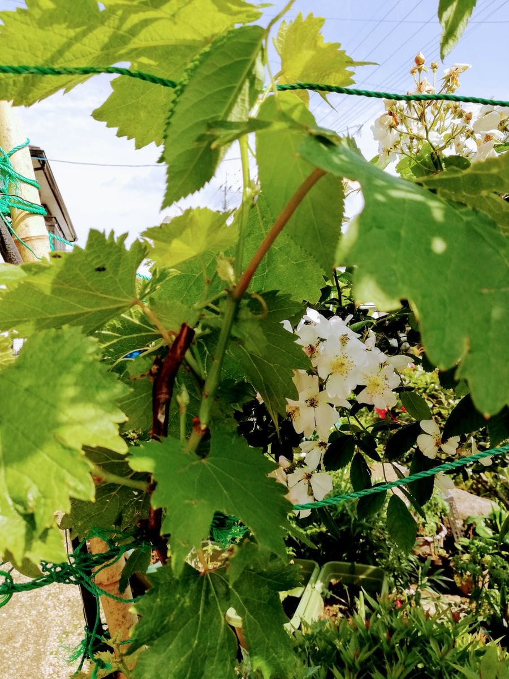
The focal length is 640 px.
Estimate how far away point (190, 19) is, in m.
0.43
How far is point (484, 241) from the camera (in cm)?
36.2
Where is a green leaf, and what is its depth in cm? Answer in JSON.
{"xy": [207, 106], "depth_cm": 40.0}
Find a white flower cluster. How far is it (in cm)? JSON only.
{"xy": [332, 394], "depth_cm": 68.6}
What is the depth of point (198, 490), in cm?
39.6
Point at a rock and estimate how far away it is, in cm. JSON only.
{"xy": [471, 503], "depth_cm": 243.1}
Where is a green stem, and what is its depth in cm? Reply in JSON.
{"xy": [234, 304], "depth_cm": 43.6}
